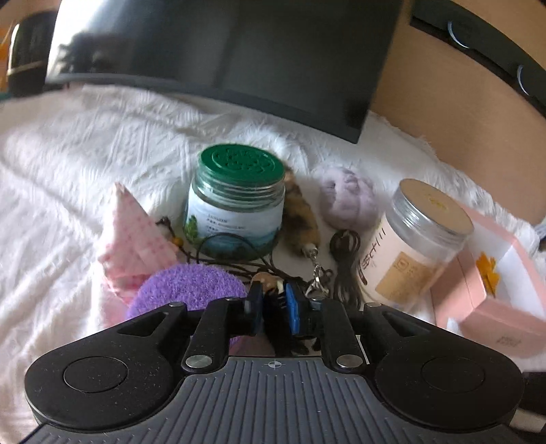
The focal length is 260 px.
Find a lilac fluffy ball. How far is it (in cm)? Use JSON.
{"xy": [348, 198], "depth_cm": 26.6}
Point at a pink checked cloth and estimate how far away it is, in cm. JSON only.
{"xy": [131, 236], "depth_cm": 15.2}
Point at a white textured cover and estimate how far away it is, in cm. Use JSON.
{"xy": [68, 171], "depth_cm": 21.8}
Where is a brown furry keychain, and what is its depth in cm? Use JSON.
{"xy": [300, 215], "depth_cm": 23.6}
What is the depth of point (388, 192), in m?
0.351
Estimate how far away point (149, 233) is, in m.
0.171
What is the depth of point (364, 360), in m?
0.060
